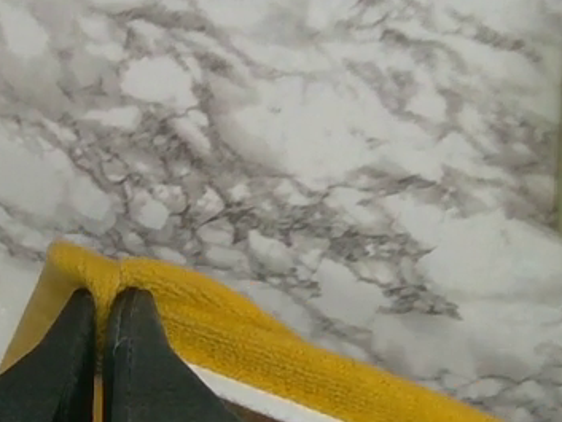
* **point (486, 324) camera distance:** 57.8 cm
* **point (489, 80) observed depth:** 63.4 cm
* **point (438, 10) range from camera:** 62.6 cm
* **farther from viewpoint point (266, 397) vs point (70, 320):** Point (266, 397)
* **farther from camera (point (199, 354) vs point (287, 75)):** Point (287, 75)
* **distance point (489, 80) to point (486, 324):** 20.8 cm
